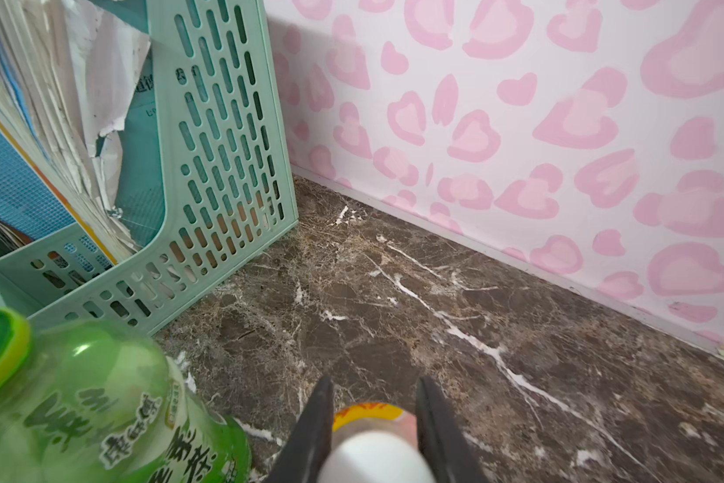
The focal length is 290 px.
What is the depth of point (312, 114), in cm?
46.1
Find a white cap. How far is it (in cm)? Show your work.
Position in the image: (375, 459)
Endpoints: (326, 459), (424, 459)
Apparent span = 424 - 326 = 98 px
True span ≈ 2.2 cm
Depth = focal length × true span / apparent span = 290 × 2.2 / 98 = 6.5 cm
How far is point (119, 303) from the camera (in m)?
0.268
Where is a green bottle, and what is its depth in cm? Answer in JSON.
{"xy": [77, 408], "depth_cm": 9.7}
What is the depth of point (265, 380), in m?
0.278
